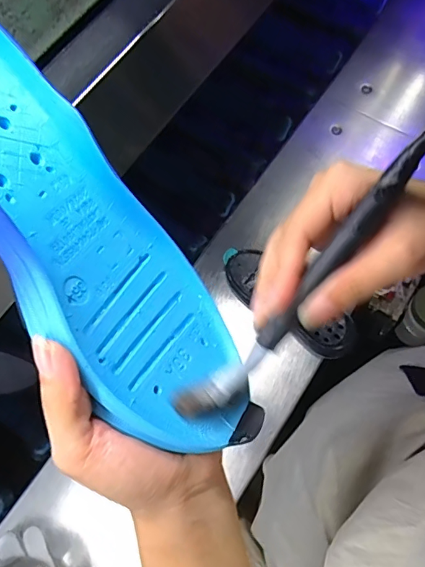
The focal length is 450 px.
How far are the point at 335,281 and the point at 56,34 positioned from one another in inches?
11.00

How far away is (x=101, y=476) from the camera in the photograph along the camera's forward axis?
0.670 feet

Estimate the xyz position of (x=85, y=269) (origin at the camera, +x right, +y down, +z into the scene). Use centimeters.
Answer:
(-6.3, -0.7, 22.6)

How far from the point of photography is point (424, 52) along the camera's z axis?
34.95 inches

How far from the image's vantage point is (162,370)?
238mm

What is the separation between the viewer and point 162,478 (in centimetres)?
21.4

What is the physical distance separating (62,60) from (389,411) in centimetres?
41.3

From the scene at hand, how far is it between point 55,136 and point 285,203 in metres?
0.584

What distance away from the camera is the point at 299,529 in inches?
16.85

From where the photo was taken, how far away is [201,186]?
849mm

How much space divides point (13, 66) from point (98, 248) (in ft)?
0.311

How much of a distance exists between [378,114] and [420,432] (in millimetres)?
639

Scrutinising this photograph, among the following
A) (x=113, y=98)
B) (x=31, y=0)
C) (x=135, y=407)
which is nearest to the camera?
(x=135, y=407)

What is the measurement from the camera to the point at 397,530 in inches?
11.39

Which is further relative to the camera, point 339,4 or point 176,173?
point 339,4

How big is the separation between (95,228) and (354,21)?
1056 mm

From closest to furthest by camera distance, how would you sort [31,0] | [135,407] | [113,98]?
1. [135,407]
2. [31,0]
3. [113,98]

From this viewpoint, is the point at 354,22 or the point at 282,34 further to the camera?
the point at 354,22

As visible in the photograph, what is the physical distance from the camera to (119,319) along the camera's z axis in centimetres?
23.5

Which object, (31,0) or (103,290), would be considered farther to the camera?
(31,0)

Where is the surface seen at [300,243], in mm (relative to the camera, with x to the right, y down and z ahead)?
(42, -19, 215)

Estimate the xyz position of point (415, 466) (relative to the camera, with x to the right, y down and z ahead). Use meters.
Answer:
(0.150, 0.135, 0.338)

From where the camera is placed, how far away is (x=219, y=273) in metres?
0.713
